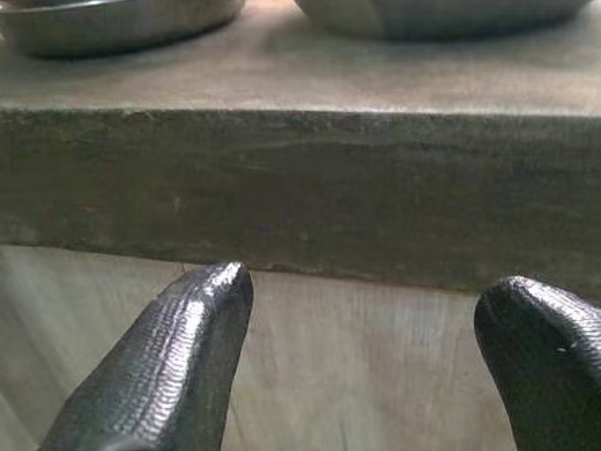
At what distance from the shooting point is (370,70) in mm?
231

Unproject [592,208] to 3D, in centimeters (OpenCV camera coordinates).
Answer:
(10.1, -0.6, 18.5)

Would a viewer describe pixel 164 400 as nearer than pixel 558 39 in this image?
Yes

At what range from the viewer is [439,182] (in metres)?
0.20

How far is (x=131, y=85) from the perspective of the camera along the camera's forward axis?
0.836 feet

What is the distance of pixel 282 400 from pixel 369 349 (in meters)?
0.09

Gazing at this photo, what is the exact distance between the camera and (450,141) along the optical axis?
7.43 inches

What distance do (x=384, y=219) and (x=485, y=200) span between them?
0.130ft

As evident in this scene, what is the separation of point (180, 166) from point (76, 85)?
0.08 meters

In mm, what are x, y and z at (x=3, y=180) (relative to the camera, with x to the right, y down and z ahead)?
(-143, -22, 275)

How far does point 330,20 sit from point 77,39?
132mm

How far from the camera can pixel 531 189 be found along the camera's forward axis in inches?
7.42

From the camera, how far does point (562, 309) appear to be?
0.259 feet

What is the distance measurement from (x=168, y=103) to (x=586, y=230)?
168mm

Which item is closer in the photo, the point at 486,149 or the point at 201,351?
the point at 201,351

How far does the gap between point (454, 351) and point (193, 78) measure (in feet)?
0.60

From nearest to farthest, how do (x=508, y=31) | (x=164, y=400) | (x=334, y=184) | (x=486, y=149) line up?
(x=164, y=400) < (x=486, y=149) < (x=334, y=184) < (x=508, y=31)

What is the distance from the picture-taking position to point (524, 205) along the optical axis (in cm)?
19.3

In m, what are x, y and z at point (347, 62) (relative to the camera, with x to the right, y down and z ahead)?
(0.022, -0.072, 0.246)

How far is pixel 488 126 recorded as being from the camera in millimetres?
183

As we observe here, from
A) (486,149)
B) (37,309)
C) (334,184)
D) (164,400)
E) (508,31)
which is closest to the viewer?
(164,400)

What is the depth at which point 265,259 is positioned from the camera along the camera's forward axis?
0.820ft
